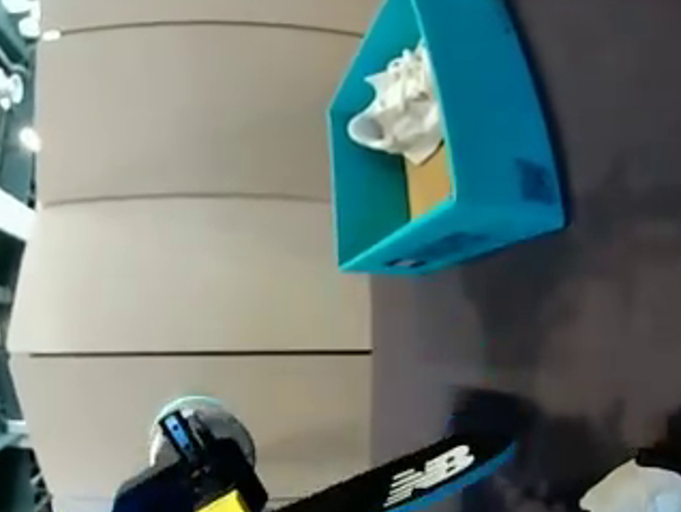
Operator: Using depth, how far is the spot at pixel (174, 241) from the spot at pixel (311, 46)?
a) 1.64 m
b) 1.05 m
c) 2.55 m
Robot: b) 1.05 m
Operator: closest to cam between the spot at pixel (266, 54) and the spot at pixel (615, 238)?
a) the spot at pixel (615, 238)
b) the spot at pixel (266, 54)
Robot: a) the spot at pixel (615, 238)
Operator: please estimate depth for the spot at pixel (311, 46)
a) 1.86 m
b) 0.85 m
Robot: a) 1.86 m
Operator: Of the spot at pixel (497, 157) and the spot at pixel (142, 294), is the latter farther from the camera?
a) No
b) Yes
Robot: b) Yes
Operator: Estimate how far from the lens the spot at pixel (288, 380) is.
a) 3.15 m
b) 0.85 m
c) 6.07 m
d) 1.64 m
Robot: d) 1.64 m
